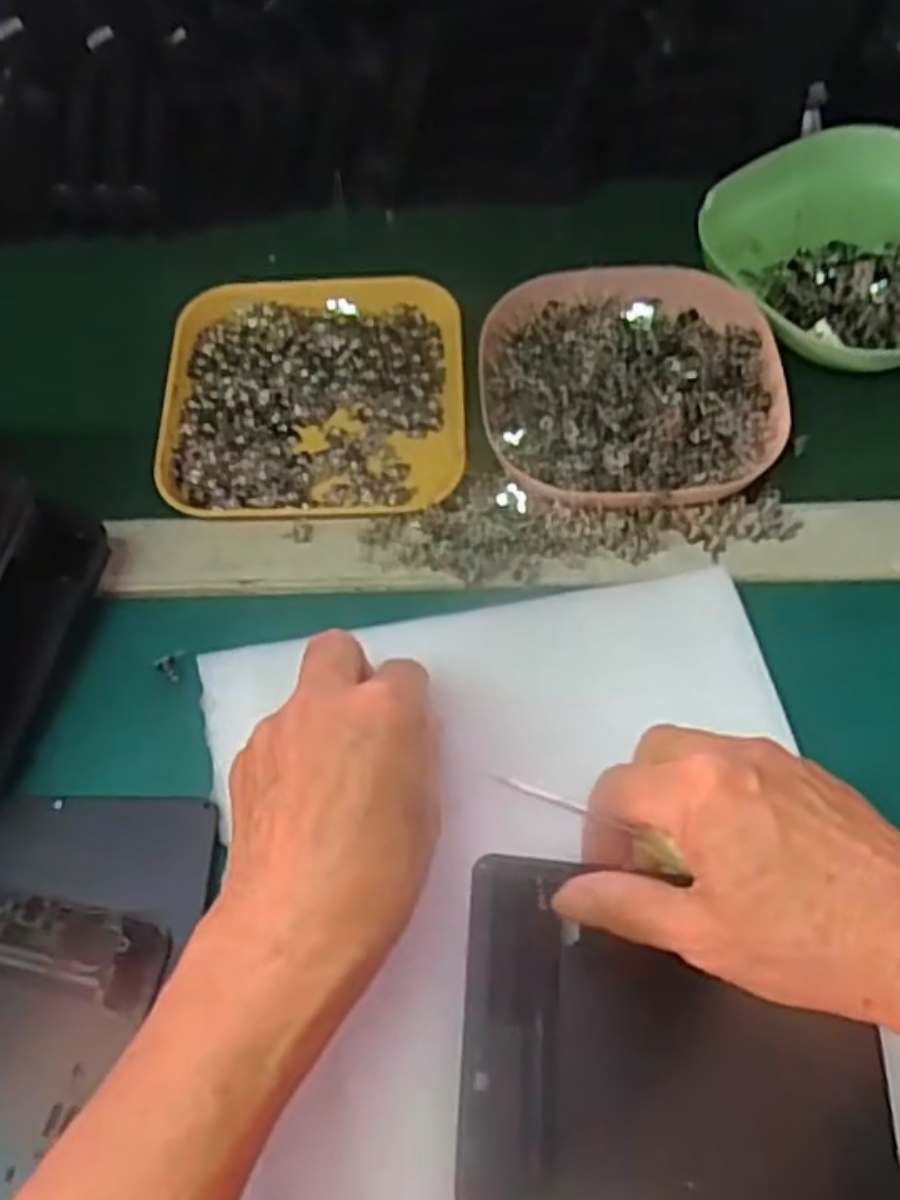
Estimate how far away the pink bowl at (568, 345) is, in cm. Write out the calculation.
Edges: (479, 386), (788, 386)
True size ≈ 14.8 cm
Size in pixels = 788 - 479 = 309 px
Focal length ≈ 970 px
Distance = focal length · true size / size in pixels = 970 · 14.8 / 309 = 46.5 cm
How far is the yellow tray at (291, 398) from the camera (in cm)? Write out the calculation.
Edges: (163, 398), (465, 398)
True size ≈ 15.2 cm
Size in pixels = 465 - 163 = 302 px
Distance = focal length · true size / size in pixels = 970 · 15.2 / 302 = 48.8 cm
